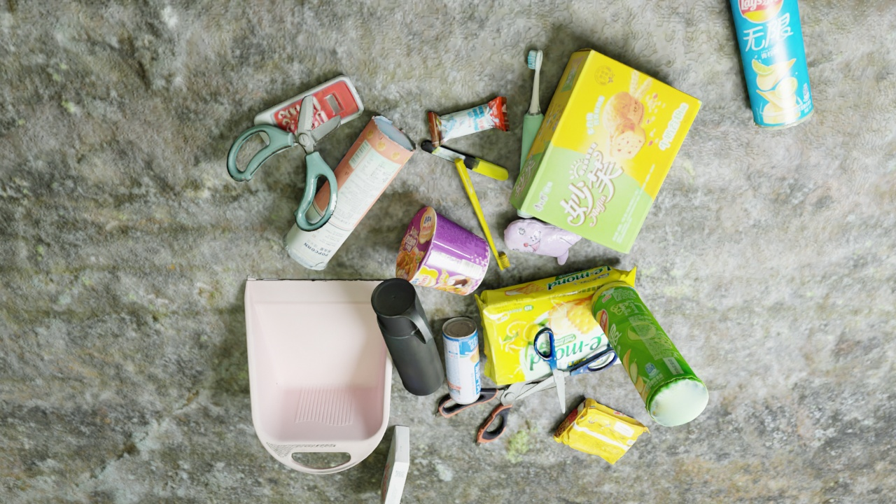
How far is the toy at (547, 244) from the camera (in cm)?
90.5
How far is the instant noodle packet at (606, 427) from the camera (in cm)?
109.4
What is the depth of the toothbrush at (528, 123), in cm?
83.5
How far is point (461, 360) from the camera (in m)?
0.97
